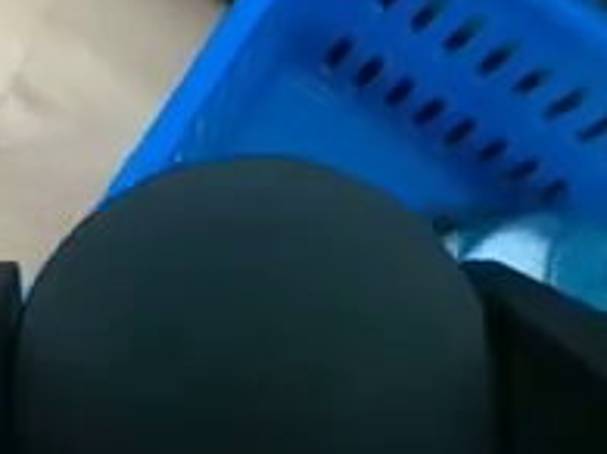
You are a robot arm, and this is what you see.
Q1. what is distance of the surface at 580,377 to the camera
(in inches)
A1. Its depth is about 3.4 in.

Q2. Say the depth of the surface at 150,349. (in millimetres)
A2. About 95 mm.

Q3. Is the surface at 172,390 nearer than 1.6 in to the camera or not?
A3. No

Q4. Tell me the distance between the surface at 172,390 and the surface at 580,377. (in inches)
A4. Around 1.4 in, point to point.

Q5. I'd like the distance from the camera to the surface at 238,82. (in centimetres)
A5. It's 17.1 cm away.

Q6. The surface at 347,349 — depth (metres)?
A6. 0.098 m.

